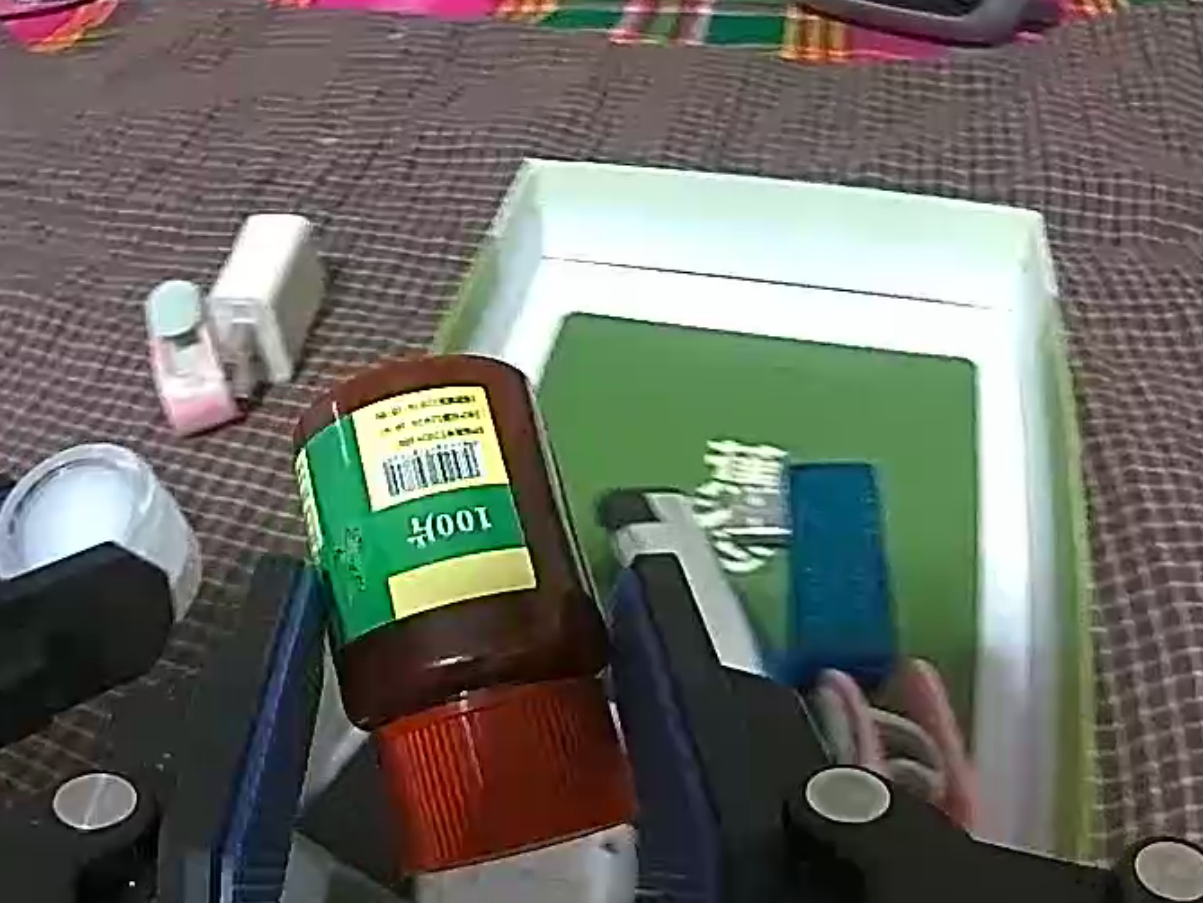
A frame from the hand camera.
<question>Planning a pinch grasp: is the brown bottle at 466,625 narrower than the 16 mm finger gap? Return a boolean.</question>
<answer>False</answer>
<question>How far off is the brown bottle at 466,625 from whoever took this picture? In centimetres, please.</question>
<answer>Estimated at 10.9 cm.</answer>
